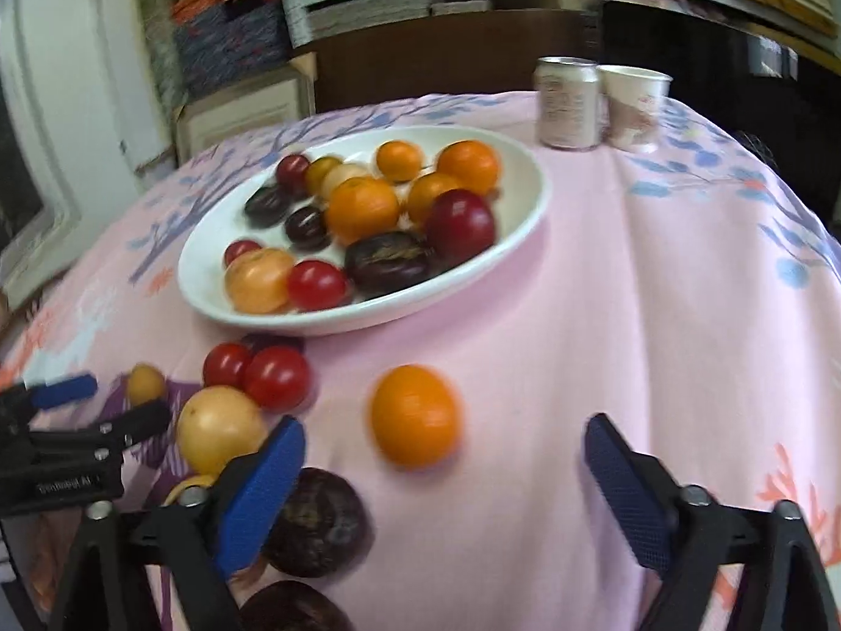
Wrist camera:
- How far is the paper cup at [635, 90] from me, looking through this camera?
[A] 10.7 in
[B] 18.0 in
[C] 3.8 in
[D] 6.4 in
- [A] 10.7 in
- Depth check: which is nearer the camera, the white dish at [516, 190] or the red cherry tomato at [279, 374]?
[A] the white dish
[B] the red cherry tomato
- [B] the red cherry tomato
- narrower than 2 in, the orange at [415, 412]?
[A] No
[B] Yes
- [B] Yes
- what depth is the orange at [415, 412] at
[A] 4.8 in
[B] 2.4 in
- [A] 4.8 in
